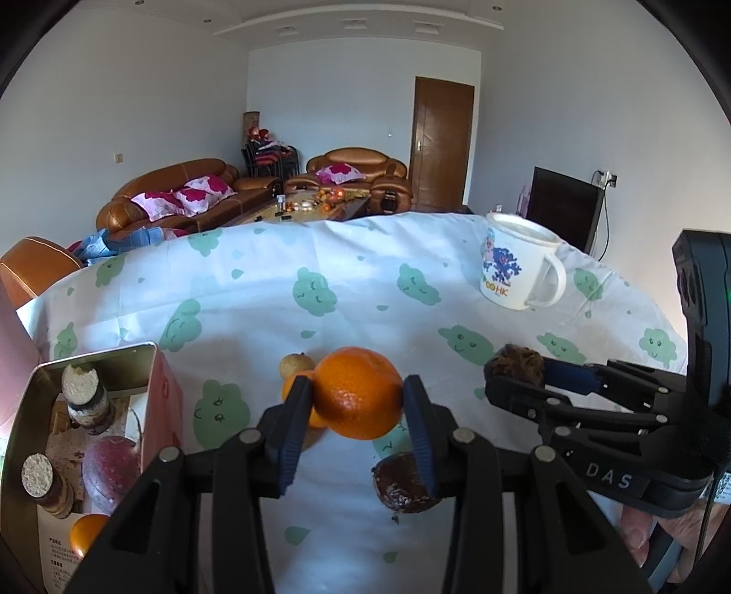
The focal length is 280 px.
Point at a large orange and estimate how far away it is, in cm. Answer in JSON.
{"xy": [356, 396], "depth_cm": 11.0}
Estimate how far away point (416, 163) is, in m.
3.677
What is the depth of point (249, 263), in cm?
29.1
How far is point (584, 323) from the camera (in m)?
0.272
